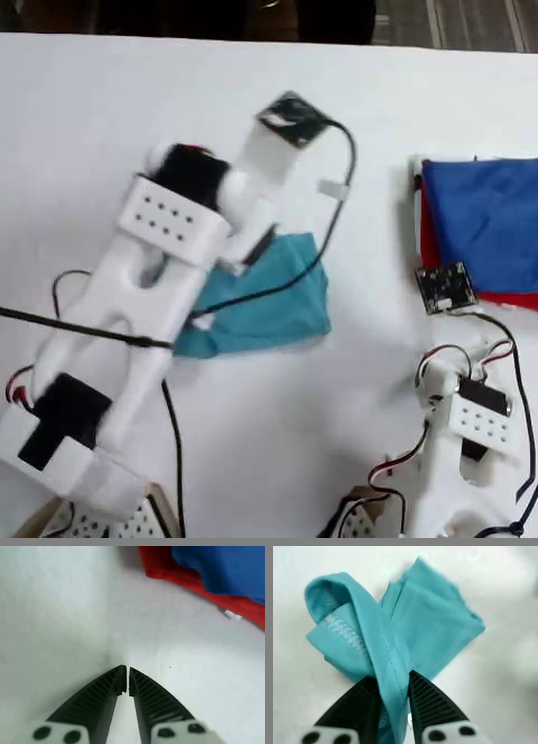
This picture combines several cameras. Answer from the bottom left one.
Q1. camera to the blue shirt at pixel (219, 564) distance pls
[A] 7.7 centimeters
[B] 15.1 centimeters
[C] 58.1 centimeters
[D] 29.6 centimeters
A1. [A] 7.7 centimeters

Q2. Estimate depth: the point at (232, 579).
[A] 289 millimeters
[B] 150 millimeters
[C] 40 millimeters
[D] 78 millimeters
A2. [D] 78 millimeters

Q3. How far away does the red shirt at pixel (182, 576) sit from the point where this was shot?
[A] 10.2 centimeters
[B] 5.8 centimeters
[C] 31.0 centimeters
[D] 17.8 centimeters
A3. [A] 10.2 centimeters

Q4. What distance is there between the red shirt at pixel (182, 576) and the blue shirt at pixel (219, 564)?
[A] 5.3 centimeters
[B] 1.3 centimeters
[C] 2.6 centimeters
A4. [C] 2.6 centimeters

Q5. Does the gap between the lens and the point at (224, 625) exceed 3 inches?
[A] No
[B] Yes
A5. [B] Yes

